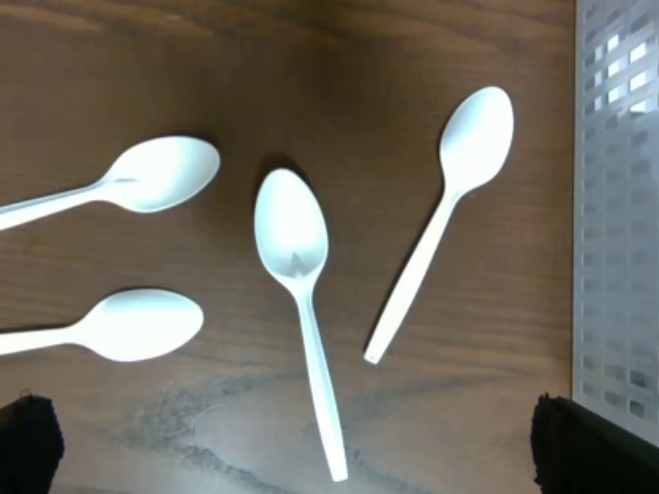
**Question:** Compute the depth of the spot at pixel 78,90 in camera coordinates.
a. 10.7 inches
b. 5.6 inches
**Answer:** a

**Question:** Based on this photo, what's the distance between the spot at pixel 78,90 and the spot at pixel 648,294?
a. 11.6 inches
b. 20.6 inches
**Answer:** a

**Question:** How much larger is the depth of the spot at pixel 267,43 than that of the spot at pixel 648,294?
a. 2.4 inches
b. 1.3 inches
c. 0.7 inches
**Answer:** a

